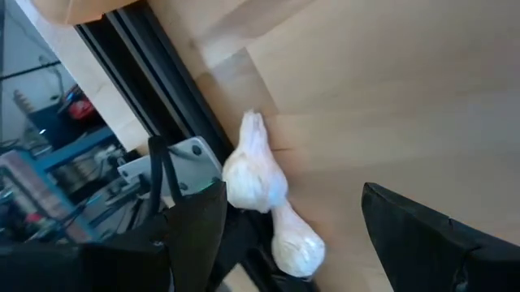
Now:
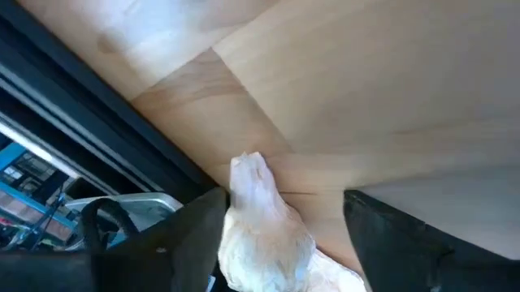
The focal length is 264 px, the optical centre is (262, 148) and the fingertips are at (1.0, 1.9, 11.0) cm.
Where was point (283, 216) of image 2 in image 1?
[268, 157]
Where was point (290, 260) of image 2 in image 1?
[267, 180]
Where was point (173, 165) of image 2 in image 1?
[207, 122]
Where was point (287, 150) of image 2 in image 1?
[277, 113]
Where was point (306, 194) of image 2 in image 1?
[287, 149]
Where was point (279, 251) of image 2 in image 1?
[261, 172]
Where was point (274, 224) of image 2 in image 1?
[261, 158]
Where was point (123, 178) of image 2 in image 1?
[177, 129]
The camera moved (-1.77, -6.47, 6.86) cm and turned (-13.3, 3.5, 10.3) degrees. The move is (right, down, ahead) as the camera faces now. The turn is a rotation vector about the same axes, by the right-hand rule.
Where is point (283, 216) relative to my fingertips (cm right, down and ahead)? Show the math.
In image 1: (268, 157)
Lens distortion: small
Corrected for the turn = (268, 157) rotated by (13.3, -3.5, -10.3) degrees = (248, 96)
Shift in y = 96 − 216 = -120 px
Pixels from centre = 96 − 148 = -52 px
Depth = (focal length × move down − pixels from centre × move ahead) / shift = (264 × (-6.47) − (-52) × 6.86) / (-120) = (-1708.08 − (-356.72)) / (-120) = -1351.36 / (-120) = 11.3 cm
Right of the camera = (x − centre x) × depth / focal length = (283 − 262) × 11.3 / 264 = 0.9 cm
Down from the camera = (y − centre y) × depth / focal length = (216 − 148) × 11.3 / 264 = 2.9 cm
From the fingertips = (right, down, depth) − fingertips = (0.9, 2.9, 11.3) − (1.0, 1.9, 11.0) = (-0.1, 1.0, 0.3) cm
If I closed now, would that point be between the fingertips? yes
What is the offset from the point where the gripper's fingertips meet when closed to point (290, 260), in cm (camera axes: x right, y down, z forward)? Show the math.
In image 1: (267, 180)
Lens distortion: small
Corrected for the turn = (267, 180) rotated by (13.3, -3.5, -10.3) degrees = (251, 119)
Shift in y = 119 − 260 = -141 px
Pixels from centre = 119 − 148 = -29 px
Depth = (focal length × move down − pixels from centre × move ahead) / shift = (264 × (-6.47) − (-29) × 6.86) / (-141) = (-1708.08 − (-198.94)) / (-141) = -1509.14 / (-141) = 10.7 cm
Right of the camera = (x − centre x) × depth / focal length = (290 − 262) × 10.7 / 264 = 1.1 cm
Down from the camera = (y − centre y) × depth / focal length = (260 − 148) × 10.7 / 264 = 4.5 cm
From the fingertips = (right, down, depth) − fingertips = (1.1, 4.5, 10.7) − (1.0, 1.9, 11.0) = (0.1, 2.6, -0.3) cm
If I closed now, would that point be between the fingertips? no
